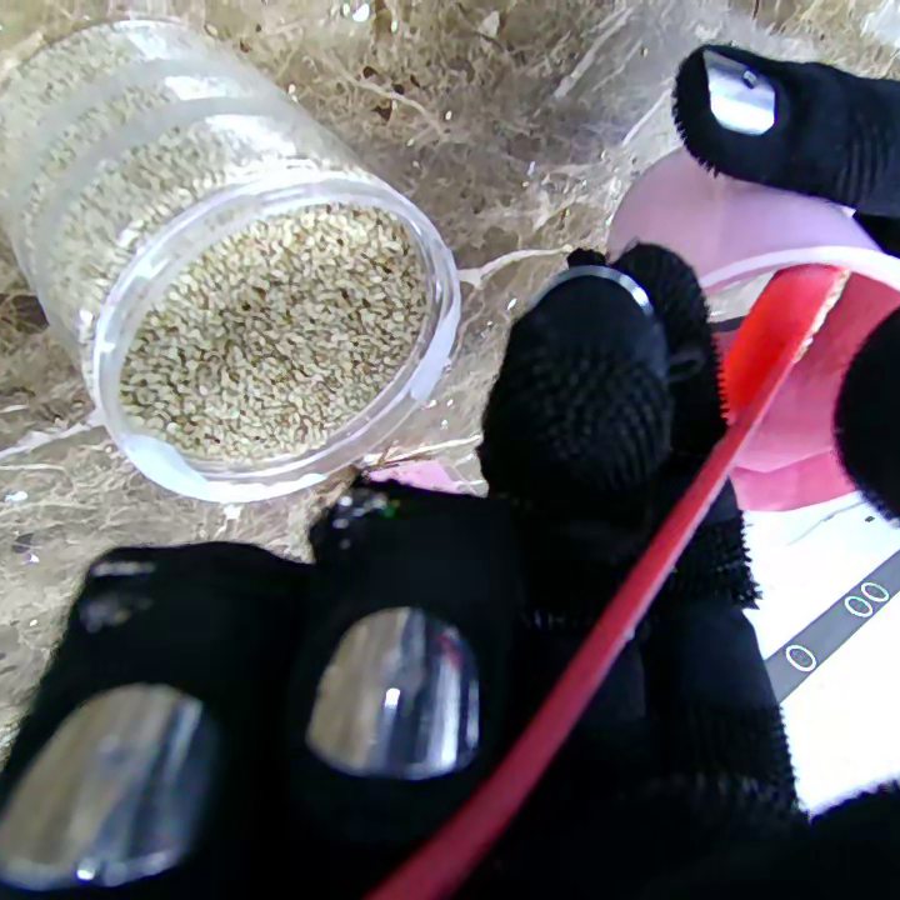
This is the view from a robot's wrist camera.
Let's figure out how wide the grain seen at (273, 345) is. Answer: 7.1 centimetres
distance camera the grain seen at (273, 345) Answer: 15.3 centimetres
